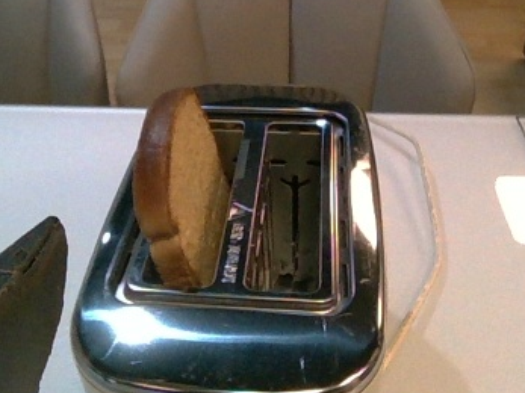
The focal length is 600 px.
Operator: Distance from the jaw tips to the bread at pixel (183, 188) along the approach axis?
a) 34.0 centimeters b) 17.8 centimeters
Robot: b
Operator: Align with the bread at pixel (183, 188): left or right?
a) right b) left
Robot: b
